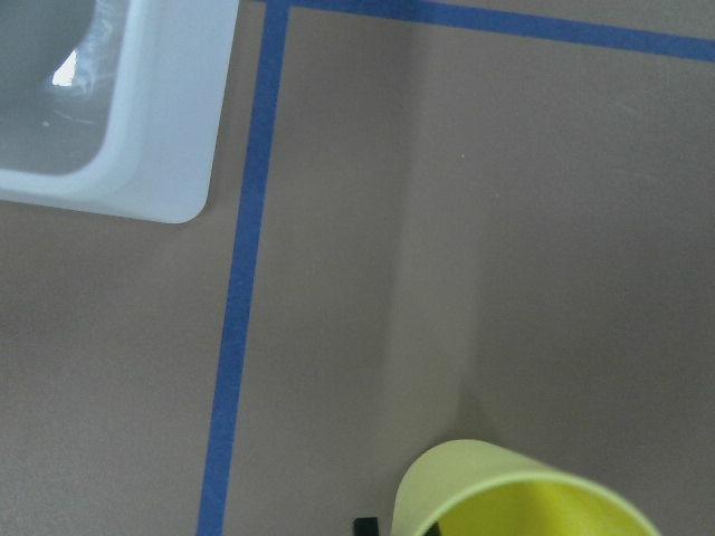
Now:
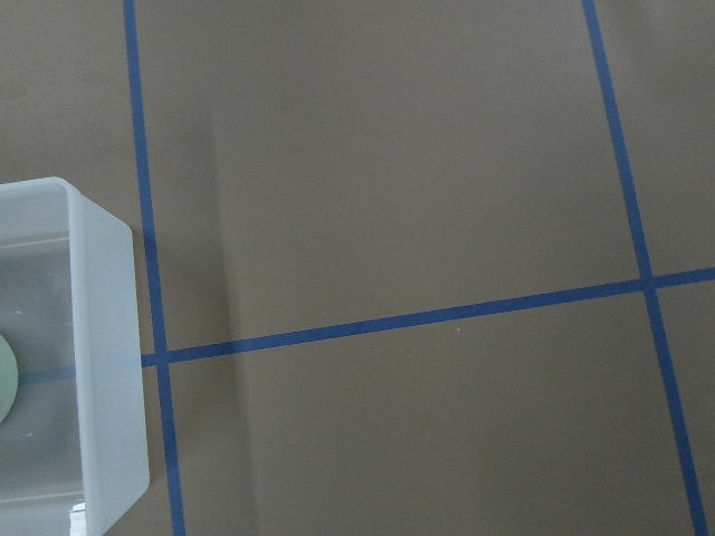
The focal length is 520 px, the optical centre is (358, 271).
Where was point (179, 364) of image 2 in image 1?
[310, 13]
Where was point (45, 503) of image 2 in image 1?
out of view
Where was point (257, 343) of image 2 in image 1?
[462, 17]
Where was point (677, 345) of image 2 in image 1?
out of view
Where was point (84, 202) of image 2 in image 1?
out of view
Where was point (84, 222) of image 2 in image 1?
out of view
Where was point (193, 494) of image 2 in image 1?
[281, 250]
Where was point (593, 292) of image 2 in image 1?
out of view
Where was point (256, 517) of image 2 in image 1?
[387, 322]
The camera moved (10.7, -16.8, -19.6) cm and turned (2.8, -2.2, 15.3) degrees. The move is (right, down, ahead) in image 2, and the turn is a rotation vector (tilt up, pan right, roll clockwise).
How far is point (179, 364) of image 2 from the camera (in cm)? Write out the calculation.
In image 1: (310, 13)
Lens distortion: small
Without the rotation = (310, 13) rotated by (-2.8, 2.2, -15.3) degrees = (269, 63)
Disparity in y = 63 − 364 = -301 px
Pixels from centre = 63 − 271 = -208 px
Depth = (focal length × move down − pixels from centre × move ahead) / disparity = (520 × (-16.8) − (-208) × (-19.6)) / (-301) = (-8736 − 4076.8) / (-301) = -12812.8 / (-301) = 42.6 cm
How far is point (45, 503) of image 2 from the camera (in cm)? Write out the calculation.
In image 1: out of view, so can't triangulate
Estimated depth ≈ 41.5 cm
